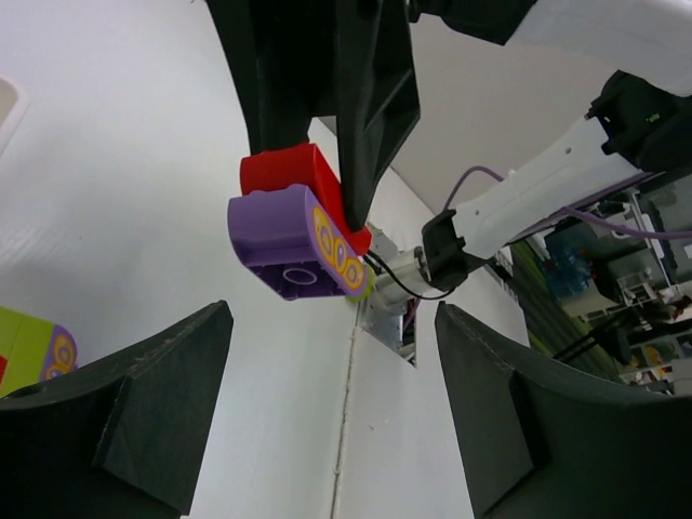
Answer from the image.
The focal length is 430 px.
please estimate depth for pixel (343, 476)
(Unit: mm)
433 mm

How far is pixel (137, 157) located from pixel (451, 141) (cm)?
56.2 cm

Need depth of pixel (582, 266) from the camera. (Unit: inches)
167.0 in

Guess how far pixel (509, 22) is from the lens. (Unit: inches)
10.1 in

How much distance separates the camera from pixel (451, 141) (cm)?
79.0 cm

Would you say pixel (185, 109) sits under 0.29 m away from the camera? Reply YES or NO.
NO

